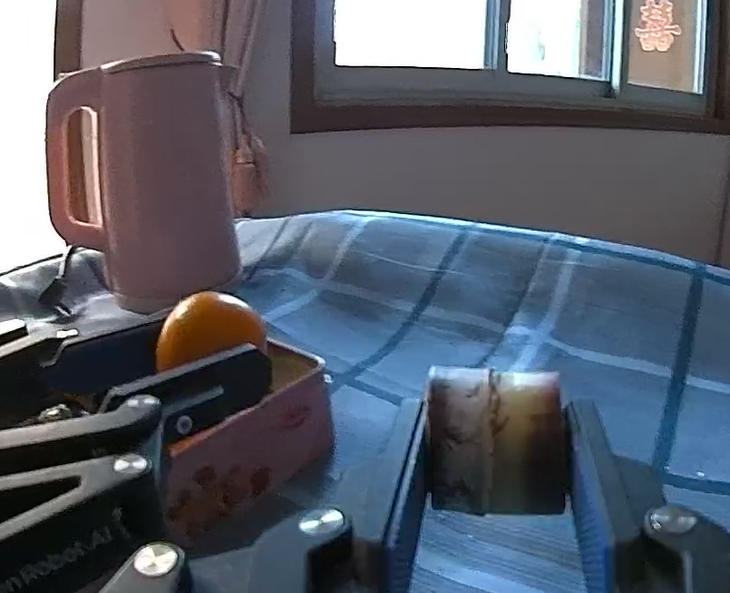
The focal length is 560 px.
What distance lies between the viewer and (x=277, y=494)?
0.868 ft

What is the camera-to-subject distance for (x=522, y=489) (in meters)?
0.104

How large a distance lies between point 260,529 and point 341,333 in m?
0.213

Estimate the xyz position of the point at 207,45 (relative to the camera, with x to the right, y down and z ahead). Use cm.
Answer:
(-34.3, -49.4, 102.0)

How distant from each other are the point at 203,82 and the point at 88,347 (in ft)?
1.204

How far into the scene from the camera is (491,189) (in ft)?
5.013

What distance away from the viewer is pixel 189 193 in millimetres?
482

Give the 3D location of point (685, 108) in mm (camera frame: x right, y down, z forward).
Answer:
(1258, -767, 1869)

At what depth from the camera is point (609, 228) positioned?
1788mm

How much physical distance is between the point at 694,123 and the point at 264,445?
2.186m

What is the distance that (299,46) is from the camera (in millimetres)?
1182

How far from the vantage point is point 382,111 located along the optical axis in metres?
1.319

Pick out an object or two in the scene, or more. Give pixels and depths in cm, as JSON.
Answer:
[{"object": "orange", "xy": [209, 337], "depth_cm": 16.6}, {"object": "pink tin box", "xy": [263, 452], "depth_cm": 26.1}]

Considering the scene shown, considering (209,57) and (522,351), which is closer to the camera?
(522,351)

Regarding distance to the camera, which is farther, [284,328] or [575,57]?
[575,57]

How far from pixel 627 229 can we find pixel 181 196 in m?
1.754

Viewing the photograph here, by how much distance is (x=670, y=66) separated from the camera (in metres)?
1.868

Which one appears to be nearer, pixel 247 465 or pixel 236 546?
pixel 236 546
